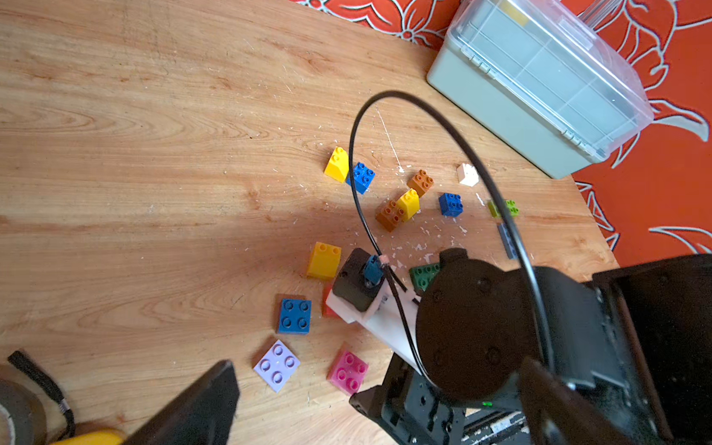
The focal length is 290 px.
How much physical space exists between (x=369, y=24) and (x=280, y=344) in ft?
2.111

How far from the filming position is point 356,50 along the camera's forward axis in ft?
1.875

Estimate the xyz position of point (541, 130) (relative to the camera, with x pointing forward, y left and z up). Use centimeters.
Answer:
(56.9, -39.2, 18.2)

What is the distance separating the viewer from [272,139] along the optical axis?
41.5 centimetres

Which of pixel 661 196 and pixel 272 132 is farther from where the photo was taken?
pixel 661 196

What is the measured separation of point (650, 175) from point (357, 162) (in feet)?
2.238

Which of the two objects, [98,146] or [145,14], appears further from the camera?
[145,14]

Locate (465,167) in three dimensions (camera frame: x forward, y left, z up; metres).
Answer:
(0.521, -0.208, 0.097)

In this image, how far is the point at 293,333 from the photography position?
0.318 metres

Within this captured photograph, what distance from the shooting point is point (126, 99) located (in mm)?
362

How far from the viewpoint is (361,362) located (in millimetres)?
324

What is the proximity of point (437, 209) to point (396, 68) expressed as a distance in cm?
31.9

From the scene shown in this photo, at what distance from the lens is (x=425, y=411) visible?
0.198 meters

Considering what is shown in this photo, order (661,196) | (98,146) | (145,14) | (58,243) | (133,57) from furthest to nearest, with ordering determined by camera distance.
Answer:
(661,196) → (145,14) → (133,57) → (98,146) → (58,243)

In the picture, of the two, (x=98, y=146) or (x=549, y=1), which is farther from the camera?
(x=549, y=1)

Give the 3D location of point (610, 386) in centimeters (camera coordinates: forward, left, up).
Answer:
(11.3, -10.5, -6.3)

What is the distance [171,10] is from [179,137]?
224 millimetres

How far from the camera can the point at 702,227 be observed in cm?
53.5

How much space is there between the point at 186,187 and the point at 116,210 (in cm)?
6.6

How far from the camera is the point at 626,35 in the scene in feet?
2.031

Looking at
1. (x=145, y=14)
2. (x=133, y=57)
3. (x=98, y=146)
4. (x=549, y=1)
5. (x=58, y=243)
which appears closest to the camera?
(x=58, y=243)

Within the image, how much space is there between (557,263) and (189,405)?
2.085 ft

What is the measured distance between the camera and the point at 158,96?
380mm
